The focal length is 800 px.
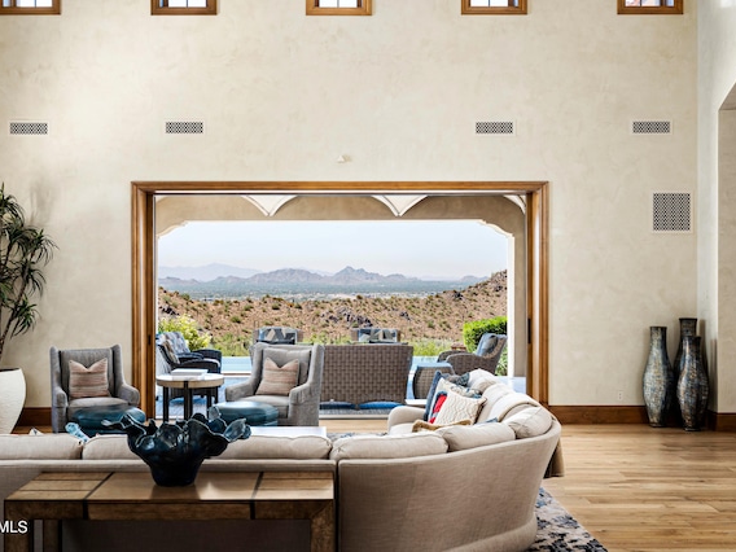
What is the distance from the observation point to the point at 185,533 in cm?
338

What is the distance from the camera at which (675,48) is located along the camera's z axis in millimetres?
8111

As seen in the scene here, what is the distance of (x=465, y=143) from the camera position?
8032mm

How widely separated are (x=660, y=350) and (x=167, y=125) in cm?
530

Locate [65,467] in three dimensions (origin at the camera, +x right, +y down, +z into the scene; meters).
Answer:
(-1.28, 0.81, 3.37)

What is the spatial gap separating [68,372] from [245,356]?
8.57 metres

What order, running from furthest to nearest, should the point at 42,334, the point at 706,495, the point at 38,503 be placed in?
the point at 42,334 > the point at 706,495 > the point at 38,503

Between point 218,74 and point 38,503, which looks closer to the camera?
point 38,503

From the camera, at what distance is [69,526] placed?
3.35m

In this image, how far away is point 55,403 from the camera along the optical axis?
677 cm

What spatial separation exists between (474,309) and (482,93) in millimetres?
8187

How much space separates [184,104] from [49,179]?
1523 mm

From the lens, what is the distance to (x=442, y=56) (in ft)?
26.3

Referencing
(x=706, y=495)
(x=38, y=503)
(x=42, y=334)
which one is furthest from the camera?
(x=42, y=334)

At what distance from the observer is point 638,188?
26.6 feet

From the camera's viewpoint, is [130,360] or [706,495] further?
[130,360]

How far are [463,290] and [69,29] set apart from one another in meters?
9.66

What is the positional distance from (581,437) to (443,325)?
8.56 metres

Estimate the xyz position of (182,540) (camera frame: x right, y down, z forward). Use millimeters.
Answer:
(-787, 1122, 3383)

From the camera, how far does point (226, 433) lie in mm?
3357

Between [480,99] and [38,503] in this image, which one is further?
[480,99]

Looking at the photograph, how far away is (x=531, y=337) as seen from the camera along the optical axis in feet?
26.9

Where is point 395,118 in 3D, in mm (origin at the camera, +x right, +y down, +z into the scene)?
(276, -1564, 7989)
